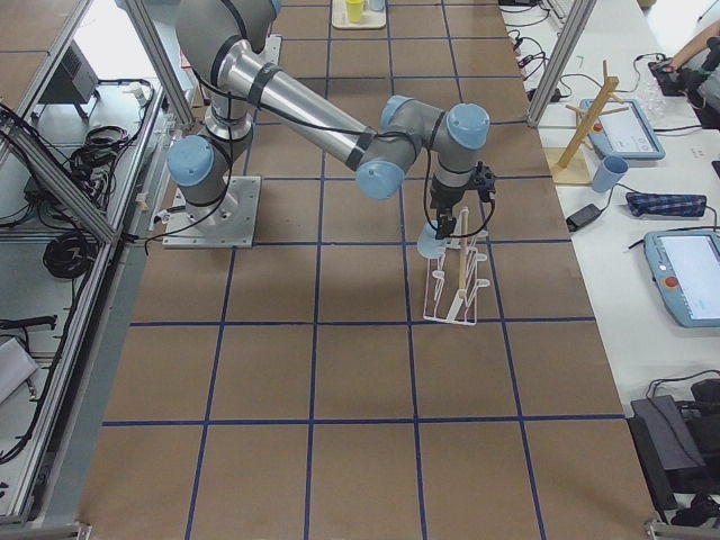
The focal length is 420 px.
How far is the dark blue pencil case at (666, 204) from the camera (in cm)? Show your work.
Edges: (628, 204), (705, 204)
Real size ≈ 23.5 cm
Apparent size = 705 − 628 = 77 px
Distance = focal length × real size / apparent size = 420 × 23.5 / 77 = 128.2 cm
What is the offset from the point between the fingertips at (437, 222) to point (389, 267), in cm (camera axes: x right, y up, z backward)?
-10.5, -11.0, -13.6
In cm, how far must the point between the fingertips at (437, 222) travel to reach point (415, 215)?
22.4
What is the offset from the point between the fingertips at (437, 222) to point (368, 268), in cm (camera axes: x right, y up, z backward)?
-16.4, -11.3, -13.4
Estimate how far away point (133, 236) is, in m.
2.154
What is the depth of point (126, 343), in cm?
103.2
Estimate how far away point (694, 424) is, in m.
0.921
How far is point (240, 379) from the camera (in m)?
0.992
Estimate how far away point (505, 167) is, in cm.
131.2
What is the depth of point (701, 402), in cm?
95.0
